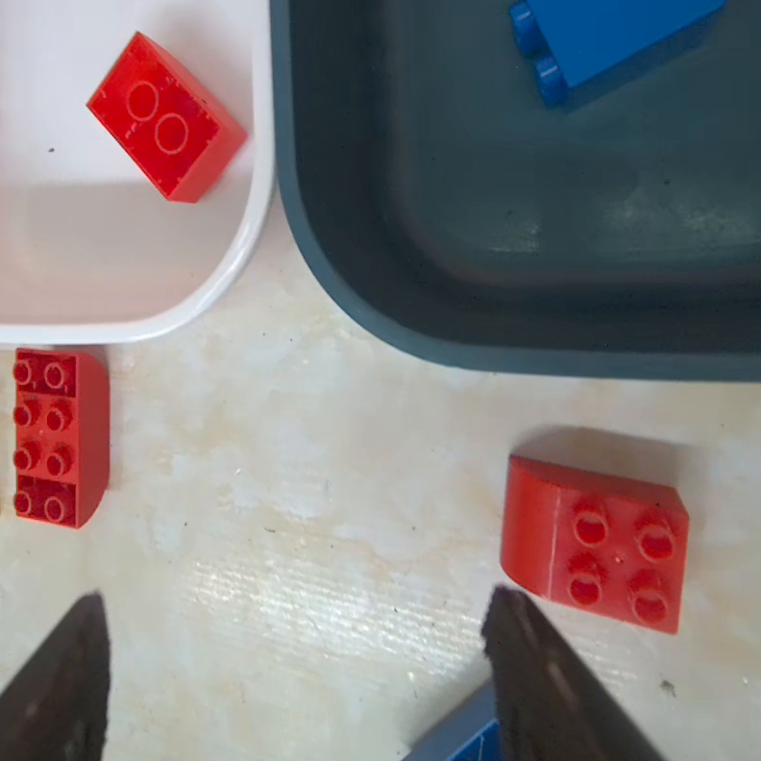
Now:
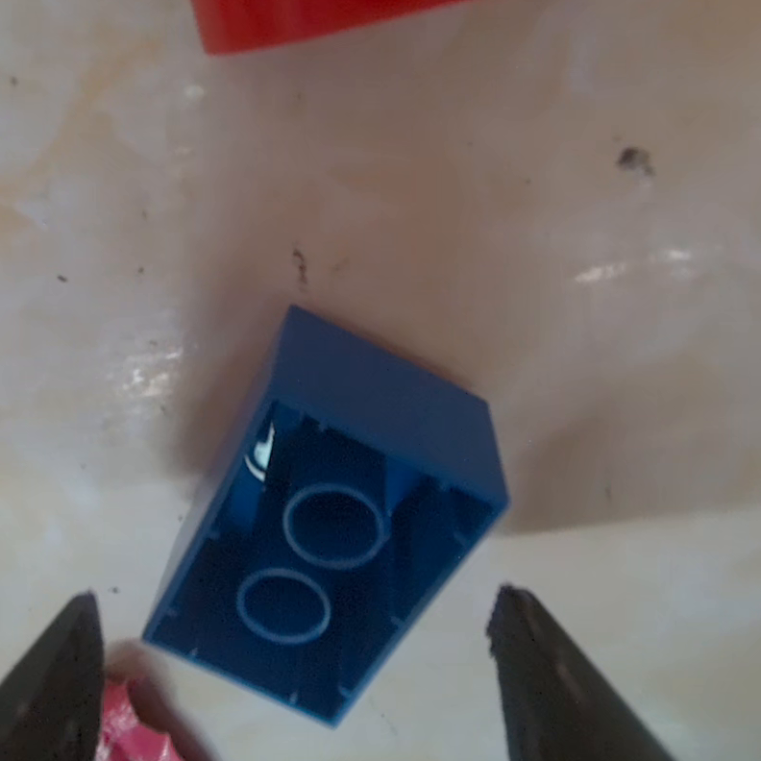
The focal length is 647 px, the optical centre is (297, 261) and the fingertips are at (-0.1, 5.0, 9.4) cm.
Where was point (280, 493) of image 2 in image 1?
out of view
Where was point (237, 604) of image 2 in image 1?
out of view
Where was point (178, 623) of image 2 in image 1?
out of view
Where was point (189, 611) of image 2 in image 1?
out of view
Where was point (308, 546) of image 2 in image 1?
out of view
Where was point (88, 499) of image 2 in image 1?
[355, 718]
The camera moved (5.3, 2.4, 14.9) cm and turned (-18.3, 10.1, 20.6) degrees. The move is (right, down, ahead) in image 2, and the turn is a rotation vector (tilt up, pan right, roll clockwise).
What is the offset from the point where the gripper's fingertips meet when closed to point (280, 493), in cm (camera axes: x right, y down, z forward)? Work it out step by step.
Same point in image 1: out of view, so can't triangulate
Estimated depth ≈ 8.7 cm
Right of the camera ≈ -0.2 cm
Down from the camera ≈ 2.9 cm
Offset = (right, down, depth) - fingertips = (-0.2, 2.9, 8.7) - (-0.1, 5.0, 9.4) = (-0.1, -2.1, -0.7) cm
Between the fingers? no
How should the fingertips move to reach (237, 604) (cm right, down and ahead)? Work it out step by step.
Same point in image 1: out of view, so can't triangulate
Estimated depth ≈ 8.8 cm
Right of the camera ≈ -0.8 cm
Down from the camera ≈ 4.4 cm
Offset = (right, down, depth) - fingertips = (-0.8, 4.4, 8.8) - (-0.1, 5.0, 9.4) = (-0.7, -0.6, -0.6) cm
Between the fingers? yes
